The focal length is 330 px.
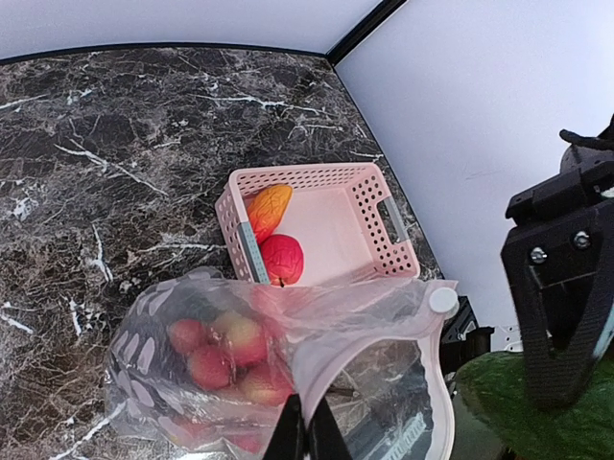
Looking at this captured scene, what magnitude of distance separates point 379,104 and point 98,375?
81.5 cm

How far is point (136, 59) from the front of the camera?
44.1 centimetres

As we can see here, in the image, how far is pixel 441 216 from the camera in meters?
0.751

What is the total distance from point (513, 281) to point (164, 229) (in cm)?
37.8

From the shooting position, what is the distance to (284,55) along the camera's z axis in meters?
0.666

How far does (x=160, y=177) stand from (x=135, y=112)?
113 mm

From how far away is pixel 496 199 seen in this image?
64.0 centimetres

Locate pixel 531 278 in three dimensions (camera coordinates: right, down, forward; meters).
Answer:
(0.090, 0.018, 0.104)

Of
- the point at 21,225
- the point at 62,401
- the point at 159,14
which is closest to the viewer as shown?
the point at 62,401

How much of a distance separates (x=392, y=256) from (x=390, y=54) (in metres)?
0.518

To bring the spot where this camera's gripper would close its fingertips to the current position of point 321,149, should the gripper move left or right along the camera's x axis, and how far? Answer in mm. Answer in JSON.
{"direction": "right", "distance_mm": 41}

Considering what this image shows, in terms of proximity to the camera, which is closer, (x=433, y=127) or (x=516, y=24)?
(x=516, y=24)

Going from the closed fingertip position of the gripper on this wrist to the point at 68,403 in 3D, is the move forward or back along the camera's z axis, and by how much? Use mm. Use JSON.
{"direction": "forward", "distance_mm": 161}

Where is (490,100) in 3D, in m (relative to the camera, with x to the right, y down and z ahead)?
(0.411, -0.282, 0.586)

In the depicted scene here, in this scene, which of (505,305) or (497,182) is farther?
(505,305)

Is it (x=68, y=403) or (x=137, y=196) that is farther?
(x=137, y=196)

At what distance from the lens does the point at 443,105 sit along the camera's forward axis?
26.34 inches

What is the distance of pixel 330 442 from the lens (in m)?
0.065

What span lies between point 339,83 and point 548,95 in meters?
0.486

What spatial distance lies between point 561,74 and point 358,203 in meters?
0.507

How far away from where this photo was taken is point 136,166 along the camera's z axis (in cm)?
39.3

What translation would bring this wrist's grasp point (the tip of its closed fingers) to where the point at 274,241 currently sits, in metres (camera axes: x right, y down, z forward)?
(-0.034, -0.041, 0.332)

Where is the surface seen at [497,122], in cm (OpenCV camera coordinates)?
(42.4, -23.4, 59.0)

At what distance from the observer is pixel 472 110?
0.624 meters

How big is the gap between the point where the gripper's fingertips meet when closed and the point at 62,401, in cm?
32.1

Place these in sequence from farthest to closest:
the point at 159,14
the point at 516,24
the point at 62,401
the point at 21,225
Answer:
the point at 516,24 → the point at 159,14 → the point at 21,225 → the point at 62,401

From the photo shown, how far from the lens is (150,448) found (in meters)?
0.285
